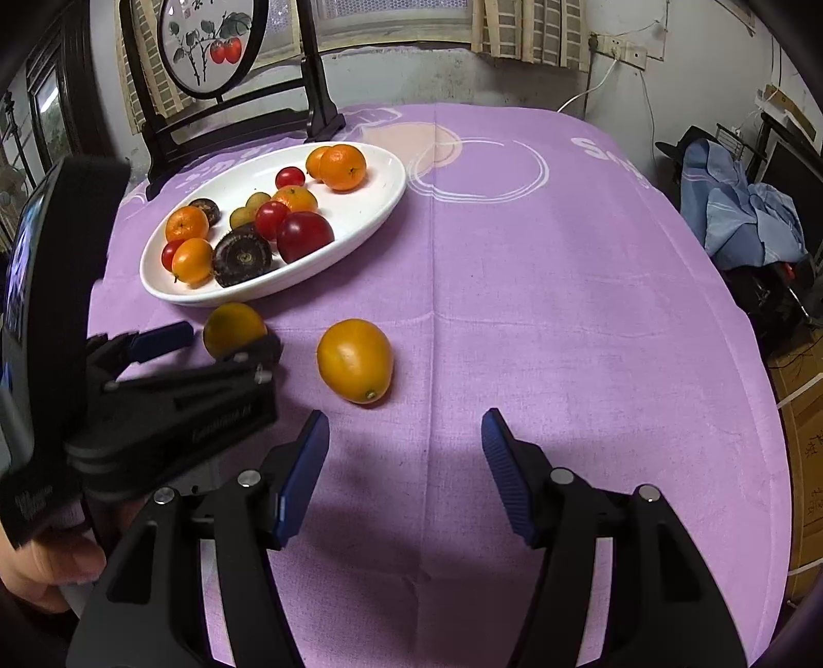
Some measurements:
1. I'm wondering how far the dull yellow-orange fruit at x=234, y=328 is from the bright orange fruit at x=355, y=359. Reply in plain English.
Straight-line distance, the bright orange fruit at x=355, y=359 to the dull yellow-orange fruit at x=234, y=328: 0.076 m.
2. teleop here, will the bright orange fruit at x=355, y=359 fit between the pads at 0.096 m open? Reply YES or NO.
YES
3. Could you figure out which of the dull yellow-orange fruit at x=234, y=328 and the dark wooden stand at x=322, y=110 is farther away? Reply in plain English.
Between the dull yellow-orange fruit at x=234, y=328 and the dark wooden stand at x=322, y=110, the greater distance from the camera belongs to the dark wooden stand.
